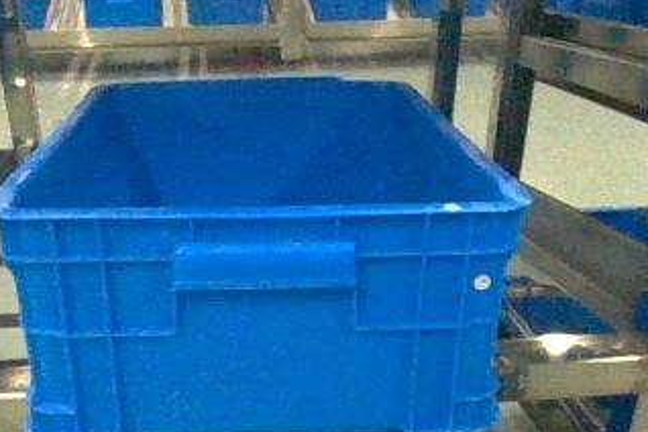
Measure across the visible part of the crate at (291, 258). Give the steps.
Actual size ≈ 29.9 cm
Endpoints: (10, 266), (511, 252)
Size in the image = √((511 - 10)² + (266 - 252)²) = 501 px
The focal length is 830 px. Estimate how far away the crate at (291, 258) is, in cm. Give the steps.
Distance = focal length × actual size / size in the image = 830 × 29.9 / 501 = 49.5 cm
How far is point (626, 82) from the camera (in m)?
0.93
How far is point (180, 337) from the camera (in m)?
0.51
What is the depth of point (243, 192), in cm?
89.9
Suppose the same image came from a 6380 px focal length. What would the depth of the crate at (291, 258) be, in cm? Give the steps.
Distance = focal length × actual size / size in the image = 6380 × 29.9 / 501 = 380.8 cm
